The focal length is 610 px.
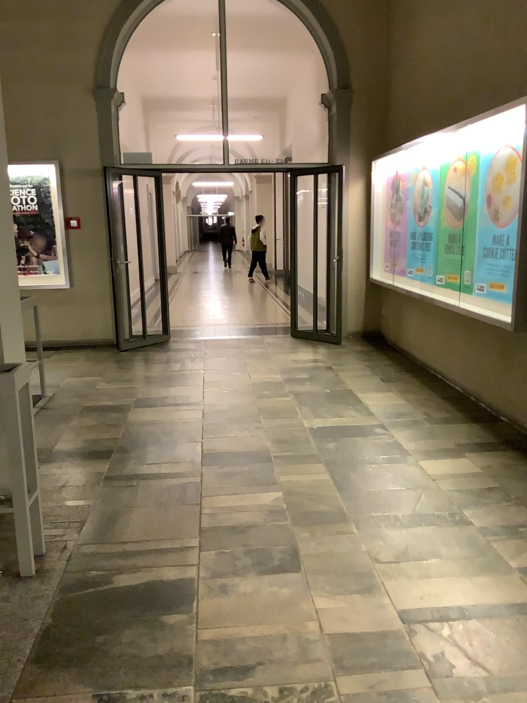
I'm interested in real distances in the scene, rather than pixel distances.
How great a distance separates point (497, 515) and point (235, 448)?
1686 mm

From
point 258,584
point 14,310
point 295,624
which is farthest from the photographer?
point 14,310

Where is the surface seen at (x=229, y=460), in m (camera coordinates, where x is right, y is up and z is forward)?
(-0.21, -0.69, 3.86)

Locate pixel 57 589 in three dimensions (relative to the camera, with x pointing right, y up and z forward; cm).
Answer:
(-84, -97, 250)

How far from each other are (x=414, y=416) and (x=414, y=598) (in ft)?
7.67

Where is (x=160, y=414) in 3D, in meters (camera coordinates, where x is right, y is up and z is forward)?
(-0.80, -0.49, 4.77)

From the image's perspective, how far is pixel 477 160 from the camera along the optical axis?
14.9 ft

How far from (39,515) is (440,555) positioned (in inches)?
77.7

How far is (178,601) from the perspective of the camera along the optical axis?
2.42m

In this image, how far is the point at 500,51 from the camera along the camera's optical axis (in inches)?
166

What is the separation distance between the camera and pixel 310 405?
16.3 feet

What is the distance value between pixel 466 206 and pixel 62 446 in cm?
351

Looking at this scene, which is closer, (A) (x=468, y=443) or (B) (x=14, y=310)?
(B) (x=14, y=310)

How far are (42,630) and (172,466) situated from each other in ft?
5.17

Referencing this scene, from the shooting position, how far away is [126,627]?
89.3 inches

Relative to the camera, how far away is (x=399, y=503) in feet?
10.6

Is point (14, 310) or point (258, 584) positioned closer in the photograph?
point (258, 584)

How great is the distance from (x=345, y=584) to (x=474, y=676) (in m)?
0.63

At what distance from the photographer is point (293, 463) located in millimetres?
3799

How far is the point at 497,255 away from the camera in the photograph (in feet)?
14.5

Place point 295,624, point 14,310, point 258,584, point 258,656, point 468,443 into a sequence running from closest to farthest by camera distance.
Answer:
point 258,656
point 295,624
point 258,584
point 14,310
point 468,443

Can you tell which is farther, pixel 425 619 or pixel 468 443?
pixel 468 443

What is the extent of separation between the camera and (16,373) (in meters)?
2.67
